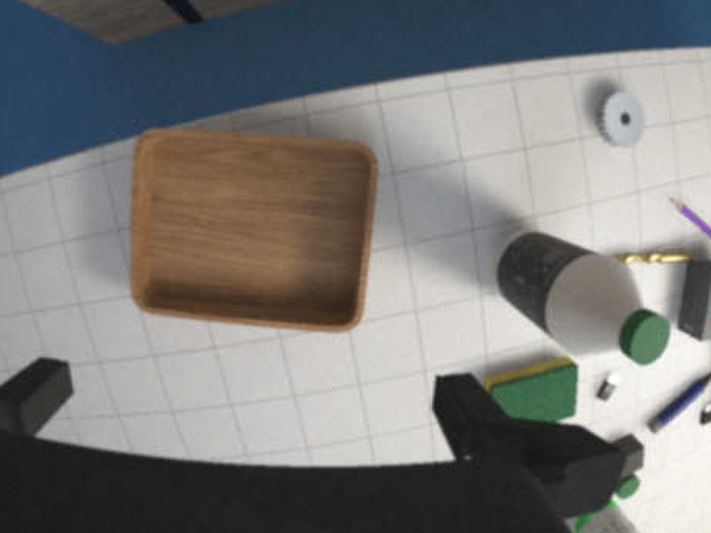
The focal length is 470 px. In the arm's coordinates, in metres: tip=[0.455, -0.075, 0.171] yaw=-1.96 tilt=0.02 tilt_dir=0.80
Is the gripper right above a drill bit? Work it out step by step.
Drill bit: pixel (657, 256)
Going straight down, the gripper lands at: (291, 237)
Gap right in the image ~ 0.351 m
Gap up in the image ~ -0.015 m
Image right, in the arm's axes = (cos(yaw), sin(yaw)) = (cos(-1.96), sin(-1.96)) = (-0.379, -0.925)
Image up, in the arm's axes = (-sin(yaw), cos(yaw)) = (0.925, -0.379)
Move = gap right * image right + gap up * image up = 0.351 * (-0.379, -0.925) + (-0.015) * (0.925, -0.379) = (-0.147, -0.319) m
Target = tip + move = (0.455, -0.075) + (-0.147, -0.319) = (0.308, -0.394) m
Distance to move = sqrt((-0.147)**2 + (-0.319)**2) = 0.351 m
Lined up (within 0.02 m)? 0.351 >= 0.02, so no
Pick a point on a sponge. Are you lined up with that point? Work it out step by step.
Sponge: pixel (537, 390)
Going straight down, the gripper lands at: (291, 237)
Gap right in the image ~ 0.223 m
Gap up in the image ~ -0.135 m
Image right, in the arm's axes = (cos(yaw), sin(yaw)) = (cos(-1.96), sin(-1.96)) = (-0.379, -0.925)
Image up, in the arm's axes = (-sin(yaw), cos(yaw)) = (0.925, -0.379)
Move = gap right * image right + gap up * image up = 0.223 * (-0.379, -0.925) + (-0.135) * (0.925, -0.379) = (-0.209, -0.155) m
Target = tip + move = (0.455, -0.075) + (-0.209, -0.155) = (0.246, -0.230) m
Distance to move = sqrt((-0.209)**2 + (-0.155)**2) = 0.260 m
Lined up (within 0.02 m)? 0.260 >= 0.02, so no
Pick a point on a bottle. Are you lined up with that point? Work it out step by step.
Bottle: pixel (579, 298)
Going straight down, the gripper lands at: (291, 237)
Gap right in the image ~ 0.179 m
Gap up in the image ~ -0.012 m
Image right, in the arm's axes = (cos(yaw), sin(yaw)) = (cos(-1.96), sin(-1.96)) = (-0.379, -0.925)
Image up, in the arm's axes = (-sin(yaw), cos(yaw)) = (0.925, -0.379)
Move = gap right * image right + gap up * image up = 0.179 * (-0.379, -0.925) + (-0.012) * (0.925, -0.379) = (-0.079, -0.161) m
Target = tip + move = (0.455, -0.075) + (-0.079, -0.161) = (0.376, -0.236) m
Distance to move = sqrt((-0.079)**2 + (-0.161)**2) = 0.179 m
Lined up (within 0.02 m)? 0.179 >= 0.02, so no
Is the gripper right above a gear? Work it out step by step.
Gear: pixel (619, 119)
Going straight down, the gripper lands at: (291, 237)
Gap right in the image ~ 0.288 m
Gap up in the image ~ 0.110 m
Image right, in the arm's axes = (cos(yaw), sin(yaw)) = (cos(-1.96), sin(-1.96)) = (-0.379, -0.925)
Image up, in the arm's axes = (-sin(yaw), cos(yaw)) = (0.925, -0.379)
Move = gap right * image right + gap up * image up = 0.288 * (-0.379, -0.925) + 0.110 * (0.925, -0.379) = (-0.007, -0.308) m
Target = tip + move = (0.455, -0.075) + (-0.007, -0.308) = (0.448, -0.383) m
Distance to move = sqrt((-0.007)**2 + (-0.308)**2) = 0.308 m
Lined up (within 0.02 m)? 0.308 >= 0.02, so no
